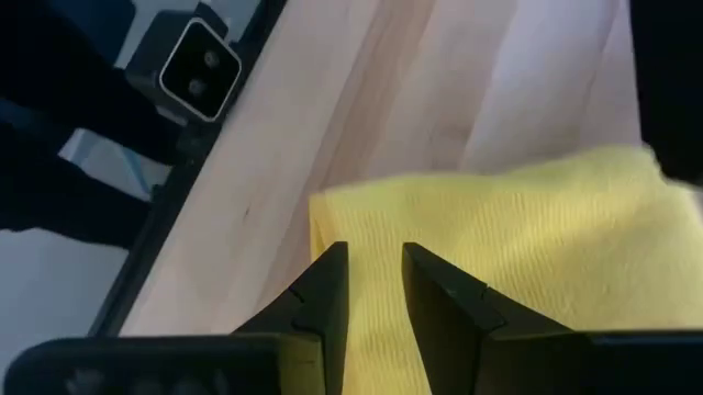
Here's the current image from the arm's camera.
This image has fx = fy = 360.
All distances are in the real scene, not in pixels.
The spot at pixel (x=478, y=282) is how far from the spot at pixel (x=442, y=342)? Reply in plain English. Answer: The distance separating the spot at pixel (x=442, y=342) and the spot at pixel (x=478, y=282) is roughly 1.5 centimeters.
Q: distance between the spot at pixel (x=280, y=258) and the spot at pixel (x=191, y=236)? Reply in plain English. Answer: The estimated distance from the spot at pixel (x=191, y=236) to the spot at pixel (x=280, y=258) is 5.9 centimeters.
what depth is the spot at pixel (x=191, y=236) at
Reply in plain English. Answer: In camera coordinates, the spot at pixel (x=191, y=236) has a depth of 20.7 centimeters.
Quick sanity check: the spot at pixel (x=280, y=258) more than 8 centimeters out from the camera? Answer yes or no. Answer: yes
